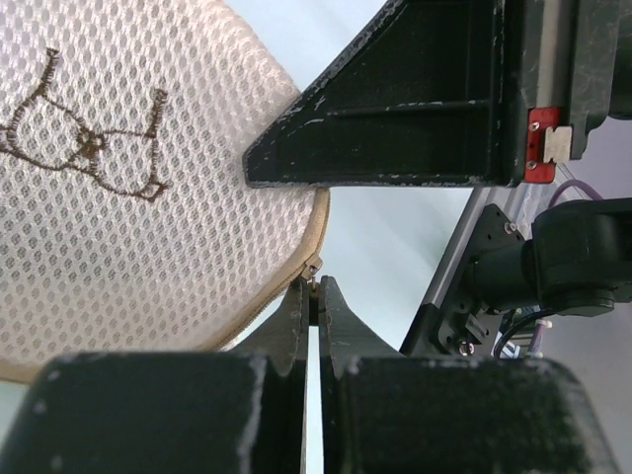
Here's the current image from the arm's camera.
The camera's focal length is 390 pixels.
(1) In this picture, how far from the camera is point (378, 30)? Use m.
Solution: 0.122m
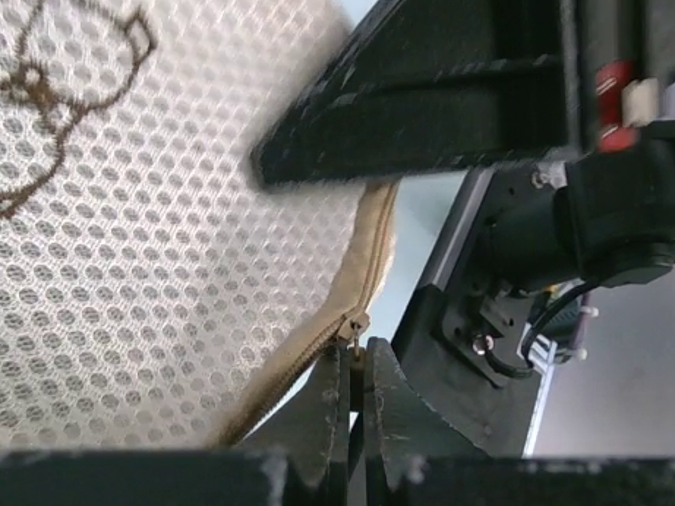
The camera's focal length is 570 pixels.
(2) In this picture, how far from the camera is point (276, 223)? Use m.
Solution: 0.150m
